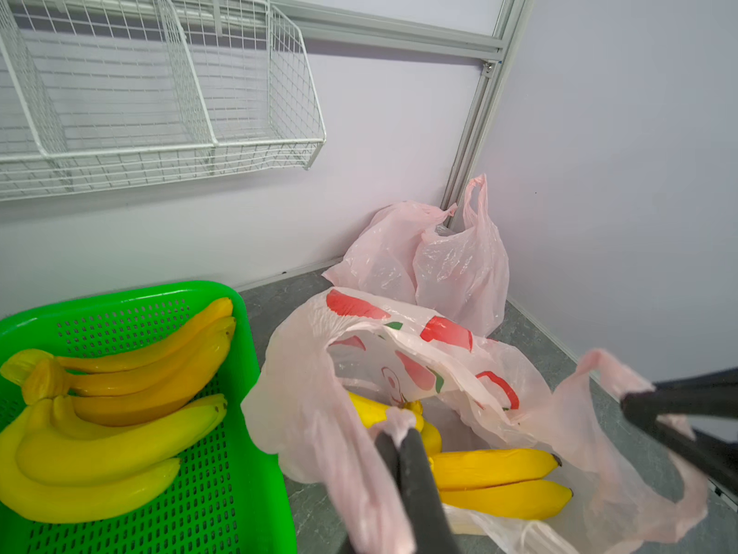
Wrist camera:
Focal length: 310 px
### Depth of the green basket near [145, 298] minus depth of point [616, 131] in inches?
Around -2.5 inches

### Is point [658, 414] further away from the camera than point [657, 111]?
No

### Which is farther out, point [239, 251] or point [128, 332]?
Point [239, 251]

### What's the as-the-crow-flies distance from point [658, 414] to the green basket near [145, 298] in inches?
Around 20.0 inches

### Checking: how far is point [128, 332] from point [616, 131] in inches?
Around 30.6 inches

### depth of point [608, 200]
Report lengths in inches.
Around 20.2 inches

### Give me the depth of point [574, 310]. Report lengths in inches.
Around 23.5 inches

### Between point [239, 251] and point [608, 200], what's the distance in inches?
Around 25.7 inches

